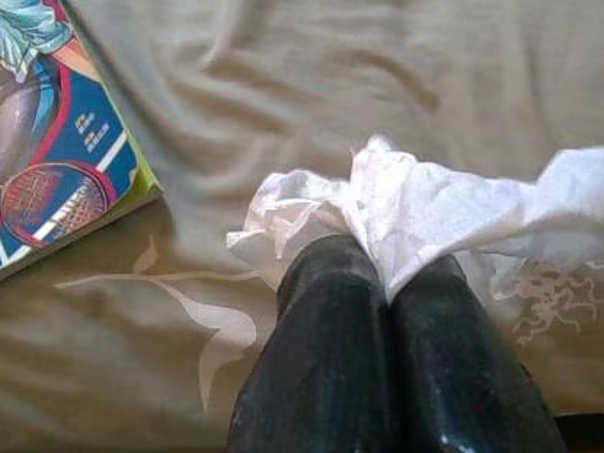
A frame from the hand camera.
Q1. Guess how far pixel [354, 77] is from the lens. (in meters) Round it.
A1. It's roughly 0.29 meters from the lens.

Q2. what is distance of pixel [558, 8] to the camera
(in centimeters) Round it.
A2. Estimated at 31 centimeters.

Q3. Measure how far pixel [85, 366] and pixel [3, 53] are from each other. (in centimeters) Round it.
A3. Estimated: 15 centimeters.

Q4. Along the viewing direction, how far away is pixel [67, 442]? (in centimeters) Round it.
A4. About 28 centimeters.

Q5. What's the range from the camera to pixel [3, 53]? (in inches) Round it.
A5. It's roughly 11 inches from the lens.

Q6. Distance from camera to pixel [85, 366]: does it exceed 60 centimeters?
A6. No.

